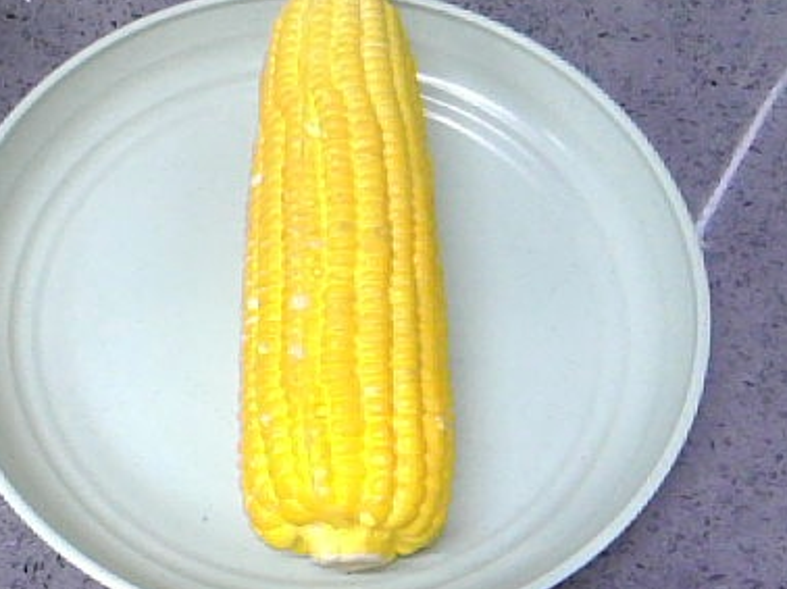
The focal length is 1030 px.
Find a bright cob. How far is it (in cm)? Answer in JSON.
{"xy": [344, 344], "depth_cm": 23.0}
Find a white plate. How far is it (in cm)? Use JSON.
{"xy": [90, 263], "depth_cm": 28.7}
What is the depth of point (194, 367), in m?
0.274
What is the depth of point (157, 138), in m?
0.302
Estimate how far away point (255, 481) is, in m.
0.231
